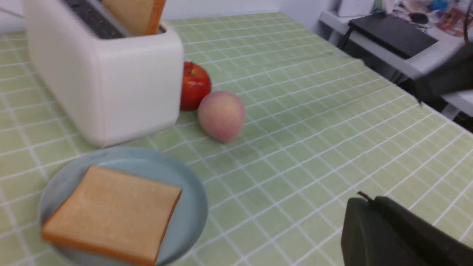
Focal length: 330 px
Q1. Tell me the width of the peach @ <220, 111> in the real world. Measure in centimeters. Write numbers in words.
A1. Eight centimetres

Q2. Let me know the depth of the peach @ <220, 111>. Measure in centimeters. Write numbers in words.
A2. Fifty centimetres

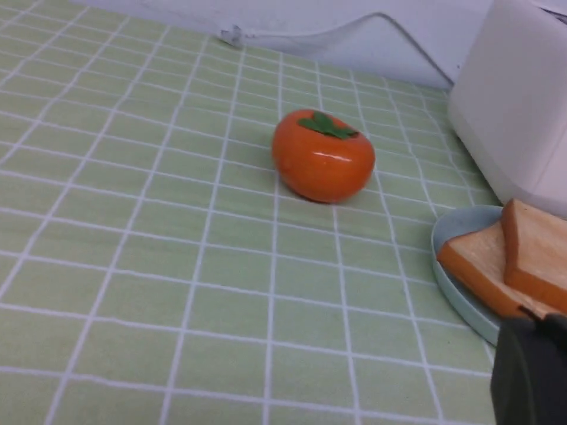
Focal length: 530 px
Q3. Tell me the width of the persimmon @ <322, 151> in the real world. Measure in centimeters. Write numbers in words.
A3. Eight centimetres

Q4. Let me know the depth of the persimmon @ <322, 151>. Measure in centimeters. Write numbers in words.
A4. Forty centimetres

